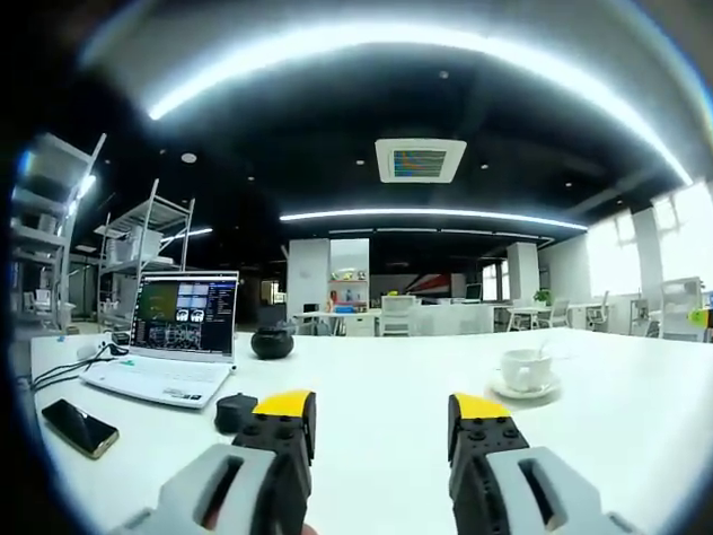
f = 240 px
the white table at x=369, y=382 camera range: 18.1 in
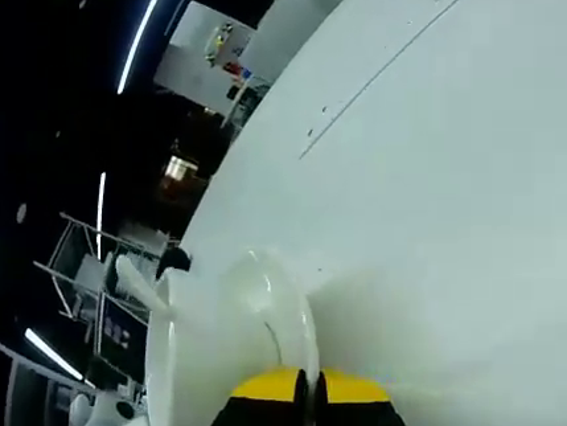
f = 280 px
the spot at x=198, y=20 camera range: 120.2 in
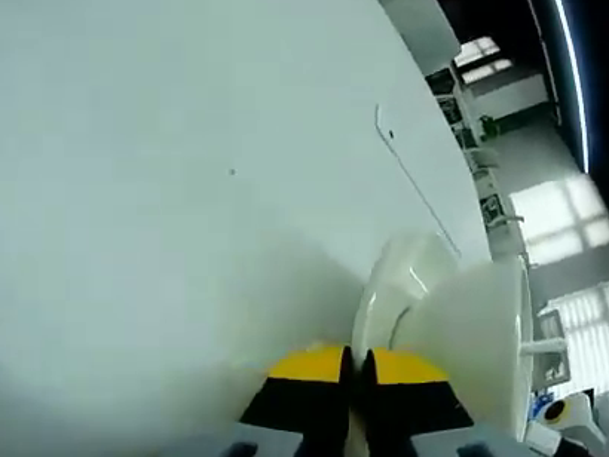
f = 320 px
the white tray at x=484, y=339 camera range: 4.0 in
